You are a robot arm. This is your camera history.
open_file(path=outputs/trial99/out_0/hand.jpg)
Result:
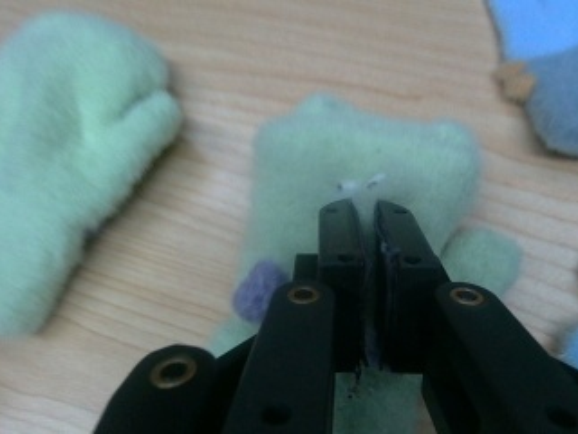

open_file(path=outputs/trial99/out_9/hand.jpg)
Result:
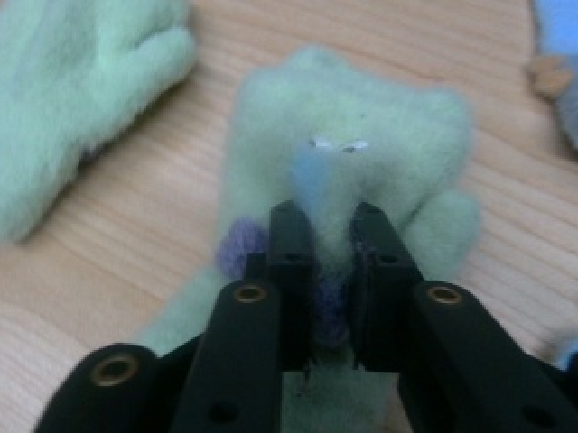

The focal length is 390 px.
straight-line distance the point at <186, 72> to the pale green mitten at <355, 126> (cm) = 7.2
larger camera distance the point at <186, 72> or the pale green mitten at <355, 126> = point at <186, 72>
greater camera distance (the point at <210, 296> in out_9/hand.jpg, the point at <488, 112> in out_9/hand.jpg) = point at <488, 112> in out_9/hand.jpg
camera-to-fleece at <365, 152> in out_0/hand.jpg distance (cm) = 9.5
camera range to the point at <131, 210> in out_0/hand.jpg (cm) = 14.5
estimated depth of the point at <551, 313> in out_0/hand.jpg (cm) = 11.2
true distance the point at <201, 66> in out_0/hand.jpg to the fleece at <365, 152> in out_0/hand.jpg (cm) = 10.8
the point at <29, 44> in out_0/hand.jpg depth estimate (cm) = 15.1
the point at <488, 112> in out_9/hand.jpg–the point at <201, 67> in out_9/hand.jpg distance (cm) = 10.9
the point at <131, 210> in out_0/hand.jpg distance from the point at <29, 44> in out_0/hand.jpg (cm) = 7.2
